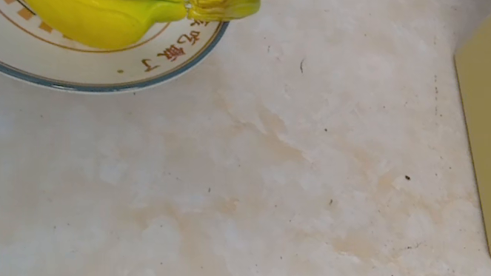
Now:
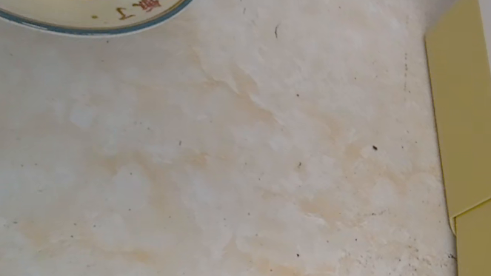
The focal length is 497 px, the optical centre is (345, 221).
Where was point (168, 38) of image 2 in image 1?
[194, 84]
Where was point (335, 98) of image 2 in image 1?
[364, 129]
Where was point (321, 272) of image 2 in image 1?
out of view
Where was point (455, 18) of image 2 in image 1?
[485, 36]
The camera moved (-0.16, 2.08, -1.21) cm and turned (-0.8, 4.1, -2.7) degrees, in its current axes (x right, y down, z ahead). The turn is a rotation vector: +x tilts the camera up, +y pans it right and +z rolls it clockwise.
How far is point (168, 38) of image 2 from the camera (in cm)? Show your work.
Same point in image 1: (194, 84)
Lens distortion: small, but non-square pixels can throw off triangulation
Depth by eye ≈ 34.9 cm
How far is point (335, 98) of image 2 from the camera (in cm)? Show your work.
Same point in image 1: (364, 129)
Lens distortion: small, but non-square pixels can throw off triangulation
Depth by eye ≈ 40.6 cm
